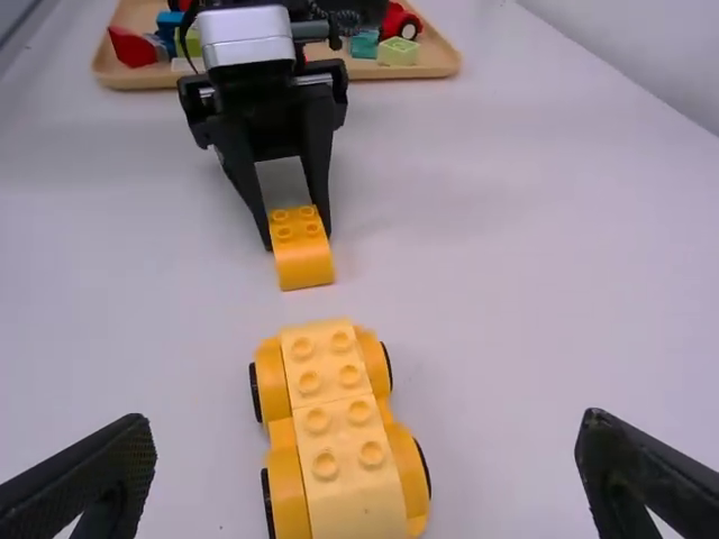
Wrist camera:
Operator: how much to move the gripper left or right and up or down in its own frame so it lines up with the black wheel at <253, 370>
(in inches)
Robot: left by 1.9 / down by 2.0
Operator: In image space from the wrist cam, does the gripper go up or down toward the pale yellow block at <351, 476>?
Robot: down
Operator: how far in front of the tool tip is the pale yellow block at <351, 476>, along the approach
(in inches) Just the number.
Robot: 1.3
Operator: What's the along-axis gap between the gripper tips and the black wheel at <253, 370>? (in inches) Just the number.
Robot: 3.4
